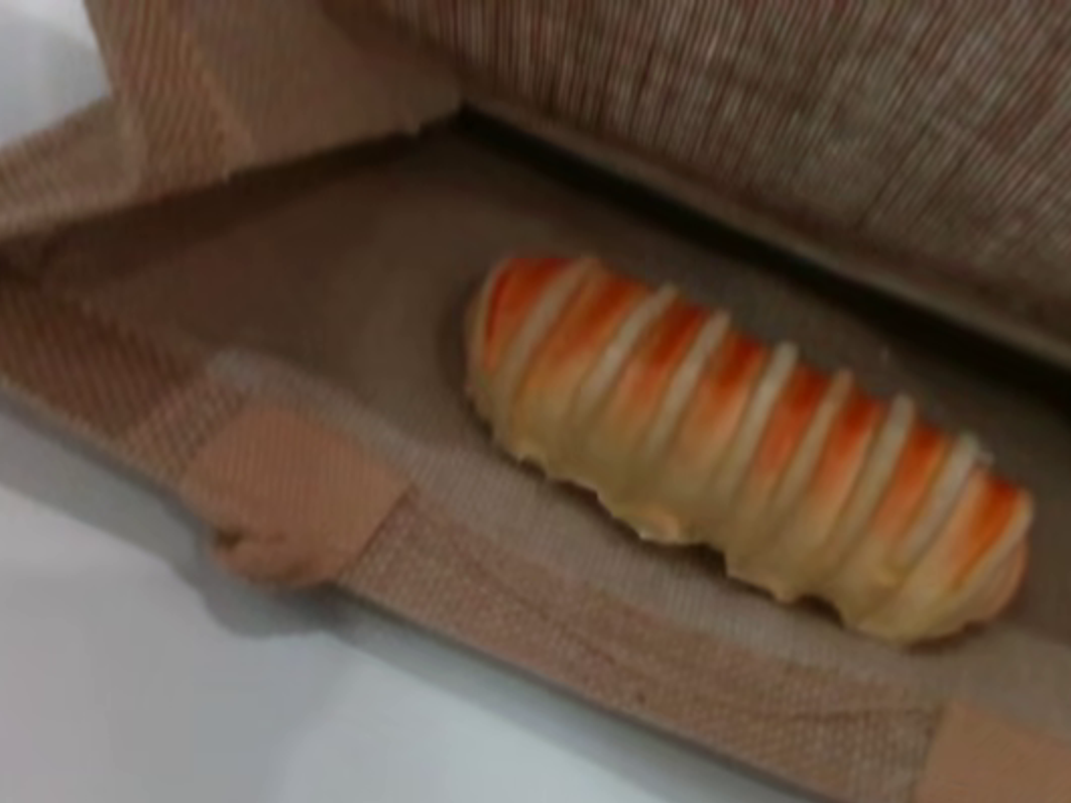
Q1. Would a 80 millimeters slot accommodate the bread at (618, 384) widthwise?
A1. yes

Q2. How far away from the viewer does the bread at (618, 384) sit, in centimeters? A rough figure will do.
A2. roughly 27 centimeters

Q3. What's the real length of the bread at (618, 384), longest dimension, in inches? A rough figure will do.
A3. roughly 5 inches

